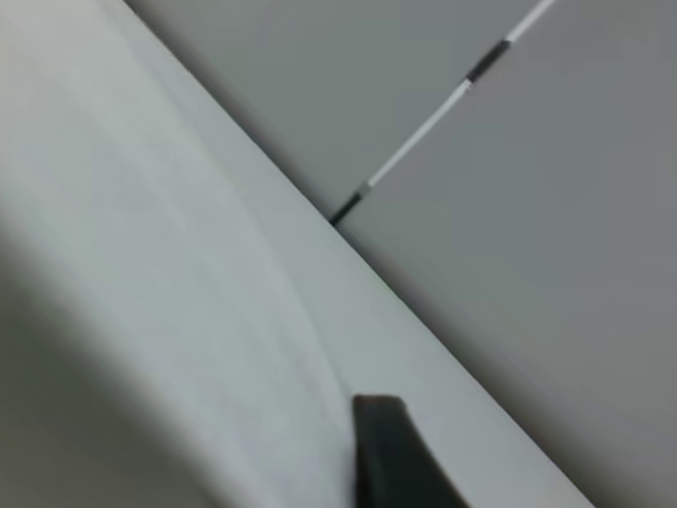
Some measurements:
How much distance separates the camera from pixel 422,52? Tell me briefly.

29.2 inches from the camera.

For the log: distance between pixel 485,433 and pixel 407,269? Tell me briefly.

Best guess: 5.9 inches.

Compute the depth of pixel 407,269 in camera coordinates. Tell me briefly.

Somewhere near 33.3 inches.

please estimate depth for pixel 656,407
Tell me briefly.

Looks like 30.9 inches.

distance camera pixel 272,105
Tell me briefly.

32.9 inches or so.

Let me check the distance from pixel 656,407 to pixel 555,380. Tell me briefly.

Approximately 3.1 inches.

Please report the distance between the lens and pixel 555,380. Tell me briefly.

32.4 inches from the camera.

